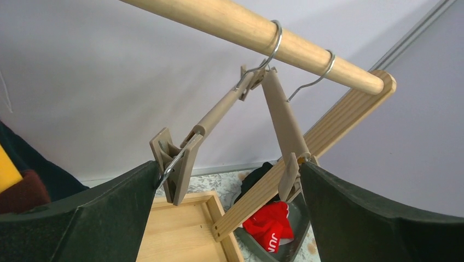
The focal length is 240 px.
Once the photo is flipped top to bottom, which side of the frame holds the black garment @ [63, 185], left or right? Format: JSON
Answer:
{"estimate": "left"}
If you stood opposite the camera facing the lens, which side is the black garment @ [63, 185] on, right or left? Format: JSON
Answer:
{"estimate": "right"}
